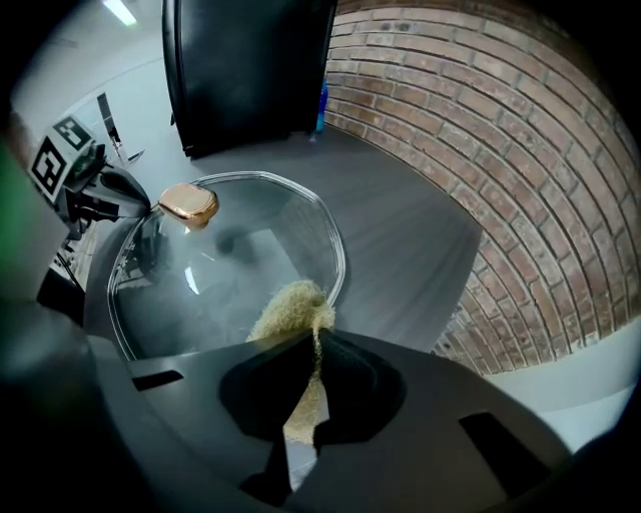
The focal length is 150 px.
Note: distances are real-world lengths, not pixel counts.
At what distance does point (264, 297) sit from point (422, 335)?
0.168 meters

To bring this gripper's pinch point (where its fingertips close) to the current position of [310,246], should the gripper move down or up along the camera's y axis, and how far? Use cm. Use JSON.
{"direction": "up", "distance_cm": 6.0}

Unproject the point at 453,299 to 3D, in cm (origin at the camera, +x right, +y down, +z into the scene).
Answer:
(18.2, 6.3, 16.1)

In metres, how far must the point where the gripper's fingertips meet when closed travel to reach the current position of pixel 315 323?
0.006

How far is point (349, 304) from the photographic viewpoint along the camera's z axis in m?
0.143

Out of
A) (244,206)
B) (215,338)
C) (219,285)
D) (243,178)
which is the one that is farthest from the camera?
(243,178)

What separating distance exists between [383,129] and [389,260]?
50.6cm

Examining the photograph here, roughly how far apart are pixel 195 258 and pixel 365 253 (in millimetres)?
199

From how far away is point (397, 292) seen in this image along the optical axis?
15.7cm

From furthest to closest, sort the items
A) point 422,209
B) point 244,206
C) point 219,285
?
point 422,209 → point 244,206 → point 219,285

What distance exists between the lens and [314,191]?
0.239 m

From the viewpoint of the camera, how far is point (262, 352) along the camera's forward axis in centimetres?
6.5

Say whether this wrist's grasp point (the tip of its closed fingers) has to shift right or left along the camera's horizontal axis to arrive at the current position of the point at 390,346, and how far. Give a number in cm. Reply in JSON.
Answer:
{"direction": "right", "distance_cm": 4.6}

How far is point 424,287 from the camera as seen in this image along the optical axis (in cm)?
16.5

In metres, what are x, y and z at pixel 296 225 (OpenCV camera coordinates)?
(-0.028, -0.034, 0.190)

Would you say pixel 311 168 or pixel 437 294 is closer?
pixel 437 294

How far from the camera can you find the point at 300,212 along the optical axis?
0.204 meters

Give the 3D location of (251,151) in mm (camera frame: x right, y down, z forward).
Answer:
(-165, -249, 314)

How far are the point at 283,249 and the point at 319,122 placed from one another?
55.1cm

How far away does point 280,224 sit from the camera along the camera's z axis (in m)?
0.187

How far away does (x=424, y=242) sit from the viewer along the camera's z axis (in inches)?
8.28

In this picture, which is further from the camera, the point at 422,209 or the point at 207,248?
the point at 422,209

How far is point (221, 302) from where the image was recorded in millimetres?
125

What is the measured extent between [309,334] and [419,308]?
13.1cm

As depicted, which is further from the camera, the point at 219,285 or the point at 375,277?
the point at 375,277

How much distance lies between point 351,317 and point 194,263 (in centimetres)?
17.5

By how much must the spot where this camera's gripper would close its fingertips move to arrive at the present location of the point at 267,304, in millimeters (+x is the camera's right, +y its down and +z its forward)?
(-40, -6, 25)
